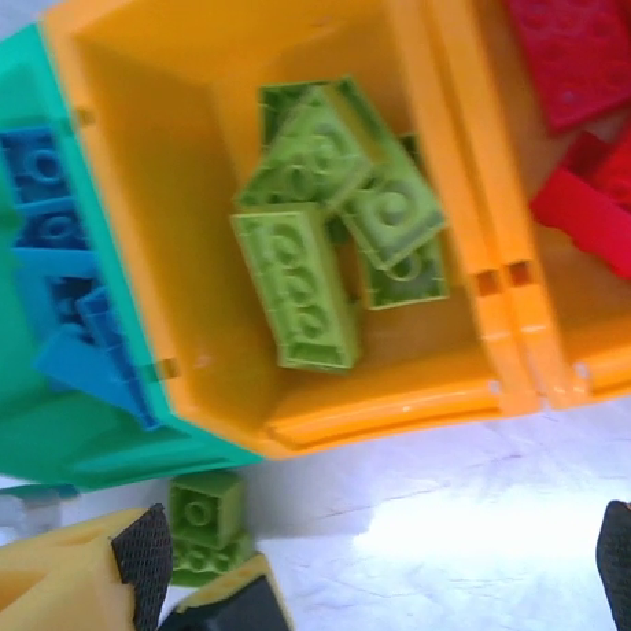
Q1. What translation, sideways and vertical only, points the jaws at the lime green lego located at (x=286, y=243)?
A1. You point straight at the lime green lego located at (x=286, y=243) after moving 0.033 m to the left and 0.016 m up.

Q2. What translation, sideways and vertical only, points the jaws at the orange bin located at (x=163, y=76)?
A2. You point straight at the orange bin located at (x=163, y=76) after moving 0.085 m to the left and 0.070 m up.

Q3. Is the green container located at (x=17, y=428) at a distance of less than 0.5 m from the tips of the gripper fingers? Yes or no?
A3. Yes

Q4. How much more must the gripper move forward for its fingers to be level with the lime green lego located at (x=286, y=243)?
A4. Along where the gripper points, the separation between its tips and the lime green lego located at (x=286, y=243) is 0.117 m.

Q5. how much further does the gripper need to advance to be level with the orange bin located at (x=163, y=76)
A5. The forward offset of the orange bin located at (x=163, y=76) from the gripper's fingertips along the gripper's pointing direction is 0.165 m.

